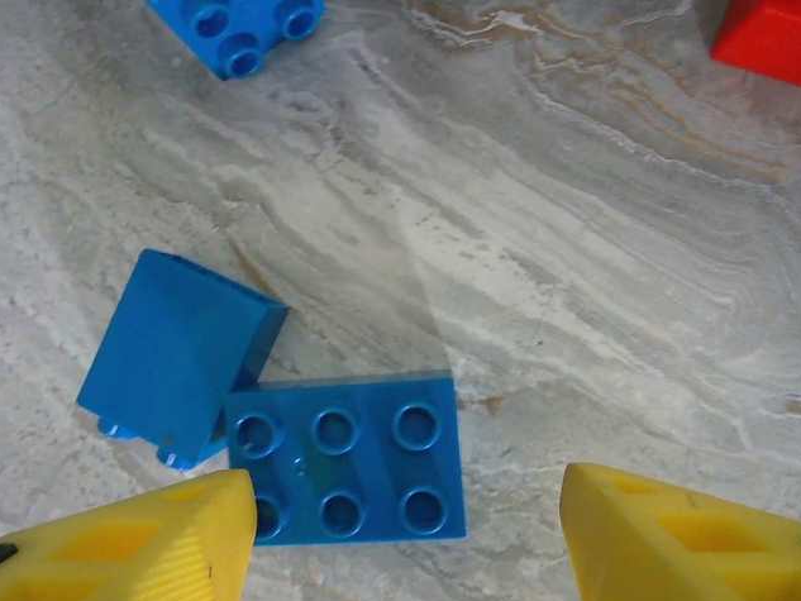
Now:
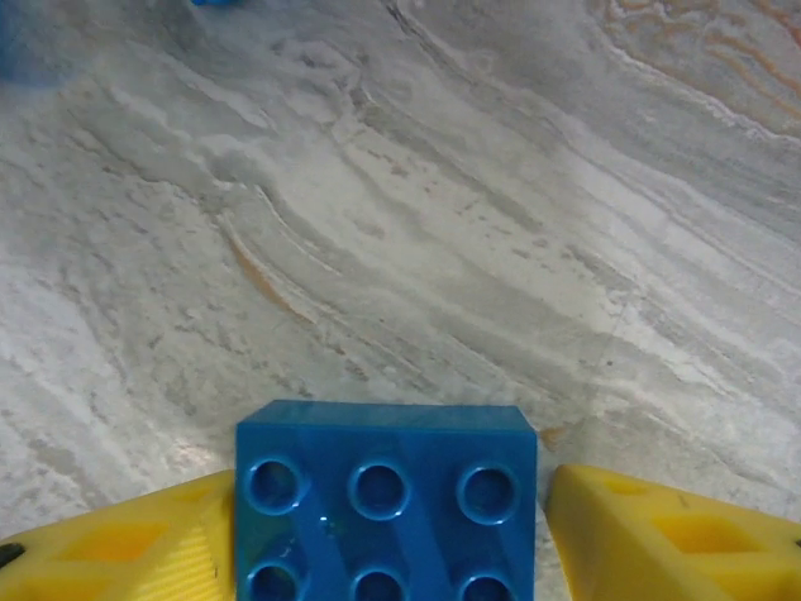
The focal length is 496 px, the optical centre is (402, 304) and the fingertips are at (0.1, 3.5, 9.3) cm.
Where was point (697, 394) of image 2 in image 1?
[612, 367]
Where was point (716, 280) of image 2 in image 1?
[624, 275]
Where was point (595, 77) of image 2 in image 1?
[524, 116]
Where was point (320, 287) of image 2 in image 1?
[307, 285]
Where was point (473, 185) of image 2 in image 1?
[429, 202]
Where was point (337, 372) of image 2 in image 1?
[320, 353]
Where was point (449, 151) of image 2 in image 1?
[409, 175]
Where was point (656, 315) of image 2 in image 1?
[576, 304]
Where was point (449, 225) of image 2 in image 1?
[410, 234]
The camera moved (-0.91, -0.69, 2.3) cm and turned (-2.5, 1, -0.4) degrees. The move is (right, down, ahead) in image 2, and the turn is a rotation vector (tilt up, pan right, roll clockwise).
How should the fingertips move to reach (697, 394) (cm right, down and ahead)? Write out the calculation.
Match in image 1: (612, 367)
Lens distortion: small
With the camera's turn undone = (612, 367) rotated by (2.5, -1, 0.4) degrees = (601, 346)
Parallax in x = 601 - 697 = -96 px
Pixels from centre = 601 - 402 = 199 px
Depth = (focal length · move right - pixels from centre · move ahead) / parallax = (496 · (-0.91) - 199 · 2.3) / (-96) = (-451.36 - 457.7) / (-96) = -909.06 / (-96) = 9.5 cm
Right of the camera = (x - centre x) · depth / focal length = (697 - 402) · 9.5 / 496 = 5.7 cm
Down from the camera = (y - centre y) · depth / focal length = (394 - 304) · 9.5 / 496 = 1.7 cm
Offset = (right, down, depth) - fingertips = (5.7, 1.7, 9.5) - (0.1, 3.5, 9.3) = (5.6, -1.8, 0.2) cm
If I closed now, would that point be between the fingertips? no
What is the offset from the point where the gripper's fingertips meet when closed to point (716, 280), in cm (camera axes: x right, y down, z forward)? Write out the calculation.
Match in image 1: (624, 275)
Lens distortion: small
With the camera's turn undone = (624, 275) rotated by (2.5, -1, 0.4) degrees = (615, 255)
Parallax in x = 615 - 716 = -101 px
Pixels from centre = 615 - 402 = 213 px
Depth = (focal length · move right - pixels from centre · move ahead) / parallax = (496 · (-0.91) - 213 · 2.3) / (-101) = (-451.36 - 489.9) / (-101) = -941.26 / (-101) = 9.3 cm
Right of the camera = (x - centre x) · depth / focal length = (716 - 402) · 9.3 / 496 = 5.9 cm
Down from the camera = (y - centre y) · depth / focal length = (280 - 304) · 9.3 / 496 = -0.5 cm
Offset = (right, down, depth) - fingertips = (5.9, -0.5, 9.3) - (0.1, 3.5, 9.3) = (5.8, -4.0, 0.0) cm
If I closed now, would that point be between the fingertips? no
